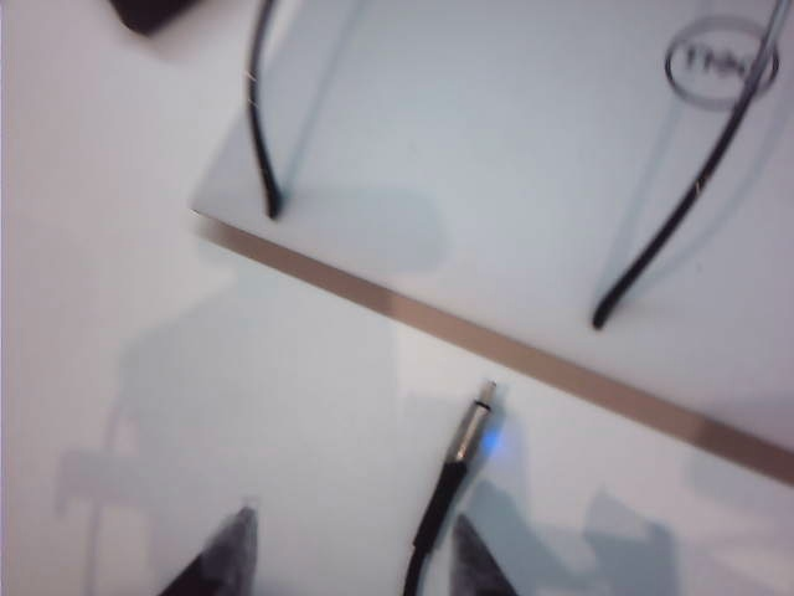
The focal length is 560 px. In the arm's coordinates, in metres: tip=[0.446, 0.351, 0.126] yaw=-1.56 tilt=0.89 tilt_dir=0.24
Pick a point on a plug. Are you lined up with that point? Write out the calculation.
Plug: at (470, 428)
Where the gripper would land if it went straight down: (448, 500)
Offset right in the image ≈ 0.006 m
Offset up in the image ≈ 0.020 m
Image right, in the arm's axes = (cos(yaw), sin(yaw)) = (cos(-1.56), sin(-1.56)) = (0.011, -1.000)
Image up, in the arm's axes = (-sin(yaw), cos(yaw)) = (1.000, 0.011)
Move = offset right * image right + offset up * image up = 0.006 * (0.011, -1.000) + 0.020 * (1.000, 0.011) = (0.020, -0.006) m
Goal = tip + move = (0.446, 0.351) + (0.020, -0.006) = (0.466, 0.345) m
Distance to move = sqrt(0.020^2 + (-0.006)^2) = 0.021 m
Lined up (within 0.02 m)? 0.021 >= 0.02, so no
